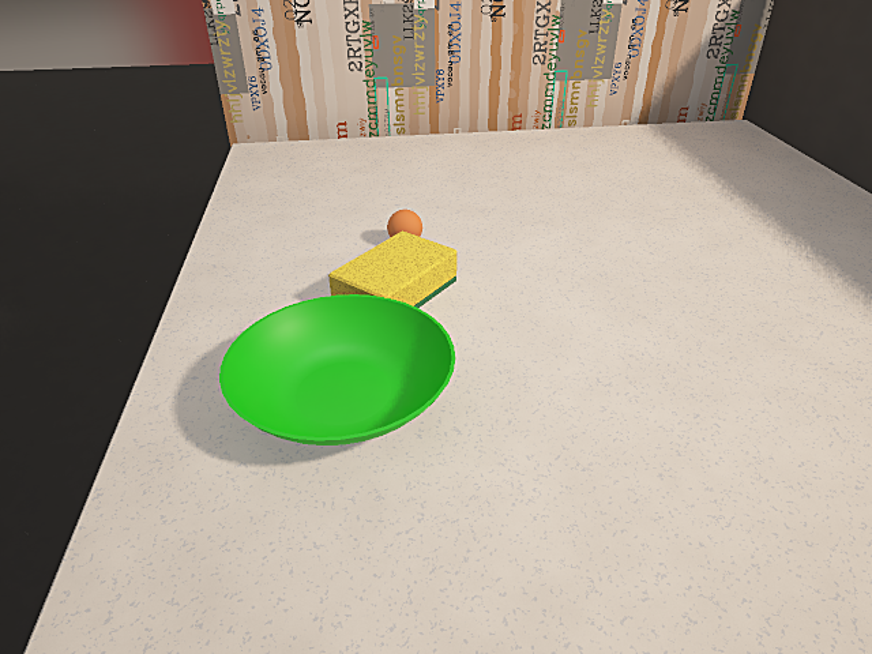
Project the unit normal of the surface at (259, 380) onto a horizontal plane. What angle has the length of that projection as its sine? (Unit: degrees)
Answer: 38
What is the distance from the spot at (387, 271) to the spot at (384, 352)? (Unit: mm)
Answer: 91
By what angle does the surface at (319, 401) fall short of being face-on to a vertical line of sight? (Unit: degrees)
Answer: 0
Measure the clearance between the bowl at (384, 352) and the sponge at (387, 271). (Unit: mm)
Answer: 6
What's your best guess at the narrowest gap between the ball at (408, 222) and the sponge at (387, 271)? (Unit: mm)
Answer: 21
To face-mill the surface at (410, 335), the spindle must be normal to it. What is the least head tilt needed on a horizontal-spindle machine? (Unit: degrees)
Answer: 44
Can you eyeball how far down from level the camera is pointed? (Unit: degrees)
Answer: 35
